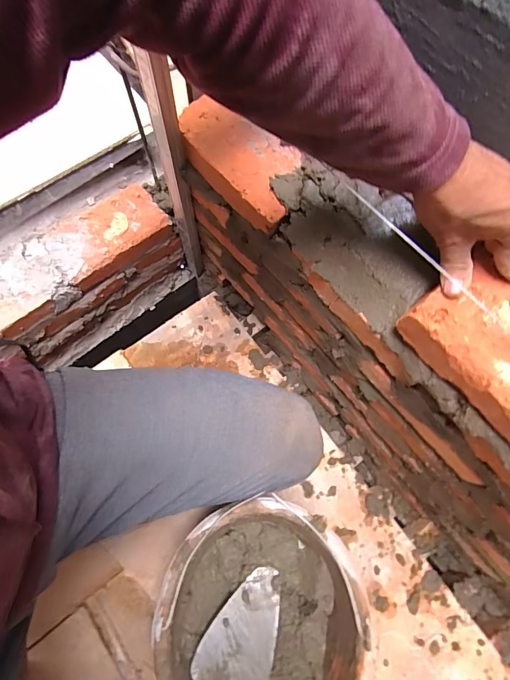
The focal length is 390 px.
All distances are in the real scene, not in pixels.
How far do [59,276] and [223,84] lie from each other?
48.9 centimetres

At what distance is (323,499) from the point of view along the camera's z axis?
0.697 m

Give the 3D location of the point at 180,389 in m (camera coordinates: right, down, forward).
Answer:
(-0.086, 0.050, 0.446)

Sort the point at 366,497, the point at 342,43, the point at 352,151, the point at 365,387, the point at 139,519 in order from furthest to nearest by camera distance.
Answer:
the point at 366,497
the point at 365,387
the point at 139,519
the point at 352,151
the point at 342,43

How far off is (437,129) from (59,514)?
1.446ft

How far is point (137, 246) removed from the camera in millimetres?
637

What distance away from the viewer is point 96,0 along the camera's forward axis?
134mm

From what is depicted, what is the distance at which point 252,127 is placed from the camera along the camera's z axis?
44.8cm

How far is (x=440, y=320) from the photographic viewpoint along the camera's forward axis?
0.337 meters

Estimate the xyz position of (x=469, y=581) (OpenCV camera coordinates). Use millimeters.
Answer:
(337, 373, 699)

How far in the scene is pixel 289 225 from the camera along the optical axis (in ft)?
1.394

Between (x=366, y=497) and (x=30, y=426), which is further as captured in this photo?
(x=366, y=497)

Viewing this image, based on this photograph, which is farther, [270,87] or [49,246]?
[49,246]

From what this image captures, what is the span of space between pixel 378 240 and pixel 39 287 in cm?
50.2

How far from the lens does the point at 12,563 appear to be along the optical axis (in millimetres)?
284

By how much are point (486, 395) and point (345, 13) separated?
29.1 cm

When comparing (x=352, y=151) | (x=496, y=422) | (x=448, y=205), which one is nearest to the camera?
(x=352, y=151)

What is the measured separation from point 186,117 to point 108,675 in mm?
778

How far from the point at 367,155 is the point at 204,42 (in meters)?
0.128

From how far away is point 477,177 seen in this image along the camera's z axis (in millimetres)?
271

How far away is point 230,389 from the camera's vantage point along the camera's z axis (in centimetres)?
47.2

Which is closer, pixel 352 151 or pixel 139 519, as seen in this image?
pixel 352 151

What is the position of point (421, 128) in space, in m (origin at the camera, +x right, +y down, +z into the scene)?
(0.101, -0.132, 0.232)
